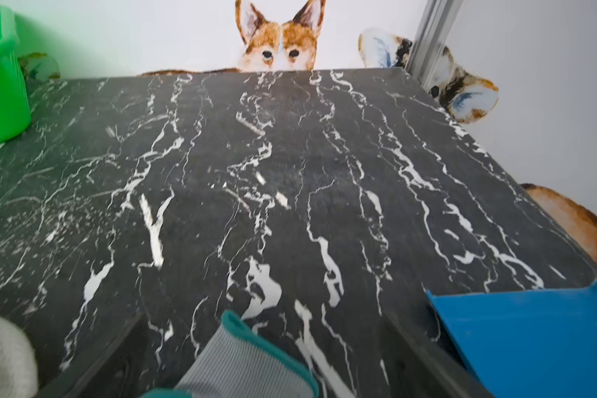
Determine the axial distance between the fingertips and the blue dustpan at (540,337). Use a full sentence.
The forward distance from the fingertips along the tool axis to the blue dustpan at (540,337) is 3.8 centimetres.

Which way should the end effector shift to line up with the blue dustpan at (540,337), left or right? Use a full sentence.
With respect to the fingers, the blue dustpan at (540,337) is located on the right.

